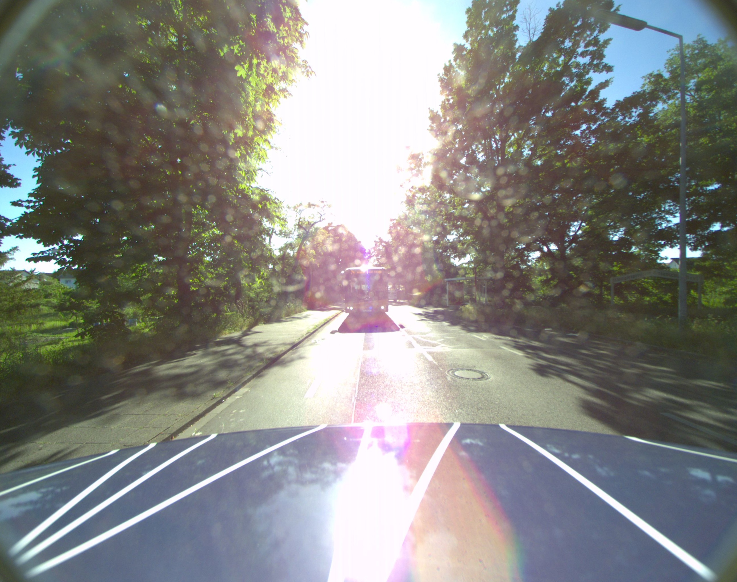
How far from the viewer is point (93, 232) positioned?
700 centimetres

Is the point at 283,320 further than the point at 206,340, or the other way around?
the point at 283,320

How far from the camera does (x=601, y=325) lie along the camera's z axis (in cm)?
865

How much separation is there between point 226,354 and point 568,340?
33.8 ft

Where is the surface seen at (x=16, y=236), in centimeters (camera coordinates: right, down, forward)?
(-656, -106, 480)

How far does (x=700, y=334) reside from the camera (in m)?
6.62

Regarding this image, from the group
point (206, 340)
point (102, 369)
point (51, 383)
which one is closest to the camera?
point (51, 383)

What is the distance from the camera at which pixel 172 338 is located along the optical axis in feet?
24.3

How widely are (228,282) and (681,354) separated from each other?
575 inches

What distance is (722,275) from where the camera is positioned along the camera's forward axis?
50.9ft

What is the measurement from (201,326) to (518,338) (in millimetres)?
11454

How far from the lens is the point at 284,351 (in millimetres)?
7199

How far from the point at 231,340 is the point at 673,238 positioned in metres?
17.6

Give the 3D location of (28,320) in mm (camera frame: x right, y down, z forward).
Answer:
(-10966, 870, 8315)

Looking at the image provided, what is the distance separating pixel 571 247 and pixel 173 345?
30.1 m

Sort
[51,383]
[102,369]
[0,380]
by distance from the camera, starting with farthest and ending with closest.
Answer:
[102,369] > [51,383] > [0,380]

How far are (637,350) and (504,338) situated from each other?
131 inches

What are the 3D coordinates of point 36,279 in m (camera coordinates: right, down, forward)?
(-12.03, -0.51, 9.33)

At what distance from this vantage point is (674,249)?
34.4ft

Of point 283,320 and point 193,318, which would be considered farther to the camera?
point 283,320

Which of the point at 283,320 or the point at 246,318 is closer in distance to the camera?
the point at 246,318

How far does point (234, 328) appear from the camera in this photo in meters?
9.96

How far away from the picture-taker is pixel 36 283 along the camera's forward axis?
9387mm
